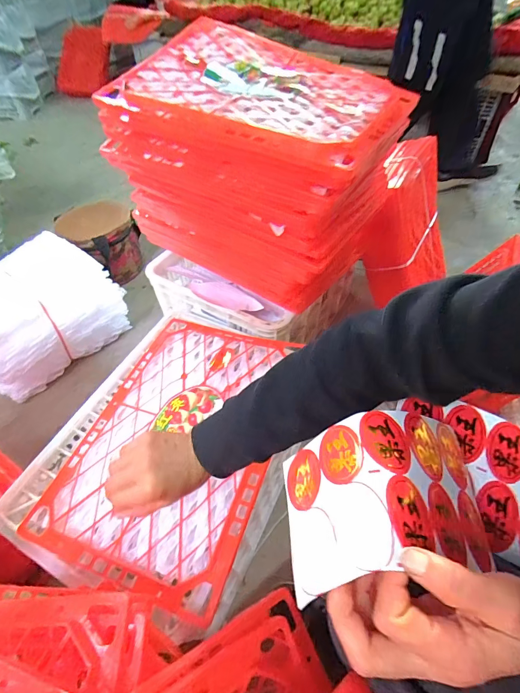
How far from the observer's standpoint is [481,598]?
181mm

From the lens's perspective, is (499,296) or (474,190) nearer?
(499,296)

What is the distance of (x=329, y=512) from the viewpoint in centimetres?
24.1

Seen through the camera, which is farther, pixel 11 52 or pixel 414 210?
pixel 11 52

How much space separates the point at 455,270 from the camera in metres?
1.42

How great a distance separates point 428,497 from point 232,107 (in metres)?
0.51

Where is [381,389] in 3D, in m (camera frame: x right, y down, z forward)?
(0.106, 0.038, 0.295)

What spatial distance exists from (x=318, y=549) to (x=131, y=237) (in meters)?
1.11

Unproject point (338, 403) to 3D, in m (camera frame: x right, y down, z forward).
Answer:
(0.075, 0.055, 0.320)

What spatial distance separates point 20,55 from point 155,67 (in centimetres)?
230.1

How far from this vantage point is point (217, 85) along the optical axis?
0.47 m

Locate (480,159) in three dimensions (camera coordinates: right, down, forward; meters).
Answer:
(1.352, -1.150, 2.059)

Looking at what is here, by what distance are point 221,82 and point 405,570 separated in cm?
59.4

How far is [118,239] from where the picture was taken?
1057 mm

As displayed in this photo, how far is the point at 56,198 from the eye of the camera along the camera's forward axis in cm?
150.0

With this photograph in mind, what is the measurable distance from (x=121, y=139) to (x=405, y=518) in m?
0.62

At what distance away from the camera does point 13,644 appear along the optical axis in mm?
327

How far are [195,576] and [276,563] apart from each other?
33.7 centimetres

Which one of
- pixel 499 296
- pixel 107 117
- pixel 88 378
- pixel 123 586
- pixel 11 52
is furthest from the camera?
pixel 11 52

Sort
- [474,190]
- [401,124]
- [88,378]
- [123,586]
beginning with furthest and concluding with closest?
1. [474,190]
2. [88,378]
3. [401,124]
4. [123,586]

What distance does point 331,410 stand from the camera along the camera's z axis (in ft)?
1.07

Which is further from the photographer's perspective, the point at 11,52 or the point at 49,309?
the point at 11,52

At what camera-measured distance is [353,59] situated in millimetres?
1596
